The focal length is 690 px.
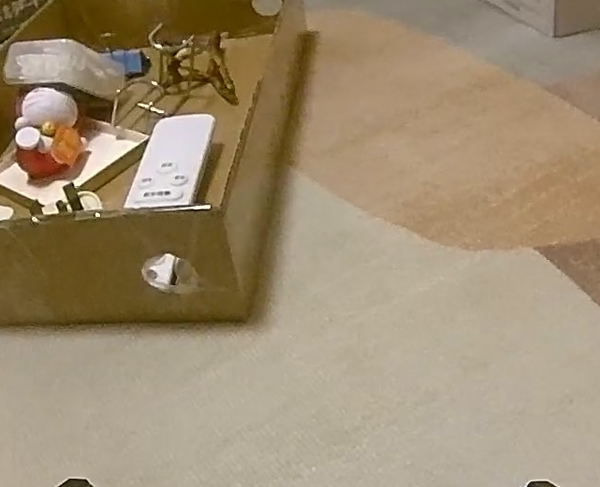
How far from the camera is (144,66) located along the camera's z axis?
543 mm

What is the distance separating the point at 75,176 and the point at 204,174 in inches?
3.48

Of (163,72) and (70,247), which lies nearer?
(70,247)

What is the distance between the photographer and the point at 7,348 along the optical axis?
1.064 ft

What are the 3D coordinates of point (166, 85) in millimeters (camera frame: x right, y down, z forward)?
(-99, -119, 510)

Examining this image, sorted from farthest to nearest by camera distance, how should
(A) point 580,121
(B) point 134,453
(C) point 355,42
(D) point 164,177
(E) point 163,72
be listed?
(C) point 355,42 > (E) point 163,72 > (A) point 580,121 > (D) point 164,177 > (B) point 134,453

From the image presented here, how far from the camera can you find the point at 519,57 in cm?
50.1

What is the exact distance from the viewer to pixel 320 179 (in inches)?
15.75

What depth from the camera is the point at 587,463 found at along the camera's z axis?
24.0 cm

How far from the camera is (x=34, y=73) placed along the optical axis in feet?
1.444

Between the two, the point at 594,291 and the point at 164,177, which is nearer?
the point at 594,291

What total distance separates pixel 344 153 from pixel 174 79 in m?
0.163

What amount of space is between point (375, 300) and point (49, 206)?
18.8cm

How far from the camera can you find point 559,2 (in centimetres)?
50.8

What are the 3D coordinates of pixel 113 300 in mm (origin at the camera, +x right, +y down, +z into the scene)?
(-86, 25, 317)

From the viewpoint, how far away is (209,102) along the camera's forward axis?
48.8cm

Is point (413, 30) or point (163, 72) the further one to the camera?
point (413, 30)

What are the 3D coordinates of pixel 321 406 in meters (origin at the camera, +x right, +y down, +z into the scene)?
(0.009, 0.065, 0.277)

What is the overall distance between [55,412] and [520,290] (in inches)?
8.57

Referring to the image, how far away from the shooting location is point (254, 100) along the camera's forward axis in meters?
0.349

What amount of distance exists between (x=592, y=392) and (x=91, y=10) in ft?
1.635

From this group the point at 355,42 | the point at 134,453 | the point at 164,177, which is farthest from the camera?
the point at 355,42

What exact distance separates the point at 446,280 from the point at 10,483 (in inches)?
8.48
